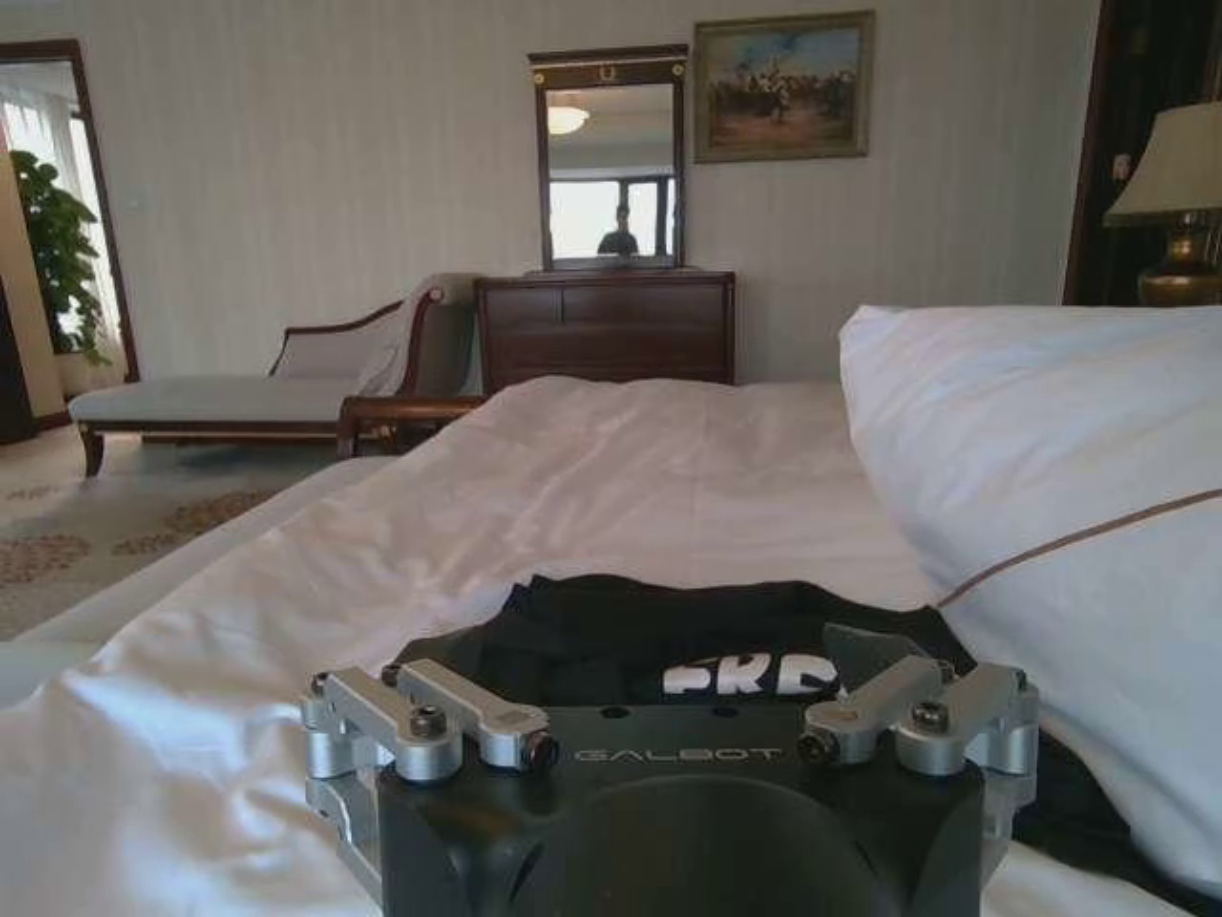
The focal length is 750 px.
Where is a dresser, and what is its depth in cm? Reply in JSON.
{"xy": [617, 325], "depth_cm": 329.0}
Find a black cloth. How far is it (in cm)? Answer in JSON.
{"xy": [587, 640], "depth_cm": 52.0}
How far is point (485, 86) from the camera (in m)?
3.530
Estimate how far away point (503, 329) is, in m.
3.358
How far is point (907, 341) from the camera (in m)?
0.657
